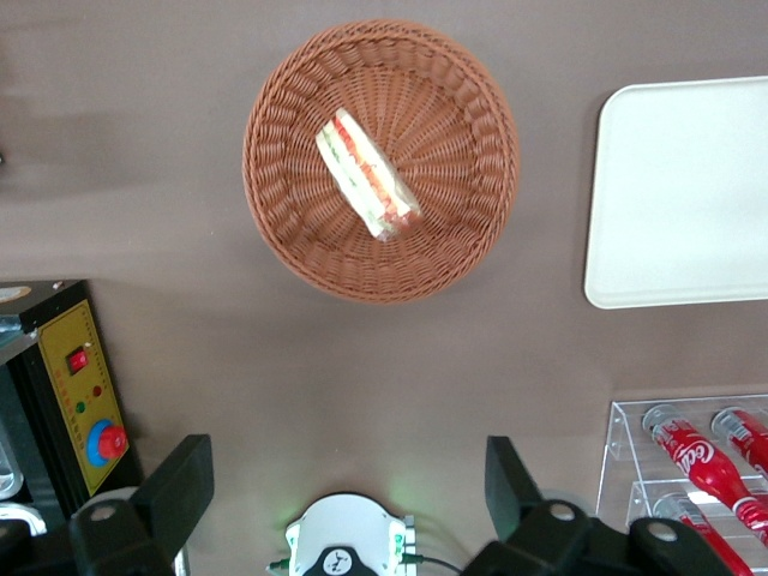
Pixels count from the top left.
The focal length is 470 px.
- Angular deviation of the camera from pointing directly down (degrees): 20
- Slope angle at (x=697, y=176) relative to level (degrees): 0
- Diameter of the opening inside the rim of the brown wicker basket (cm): 27
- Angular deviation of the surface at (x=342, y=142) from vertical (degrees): 45
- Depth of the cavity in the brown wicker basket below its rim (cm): 5
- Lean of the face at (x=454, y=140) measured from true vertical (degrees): 88
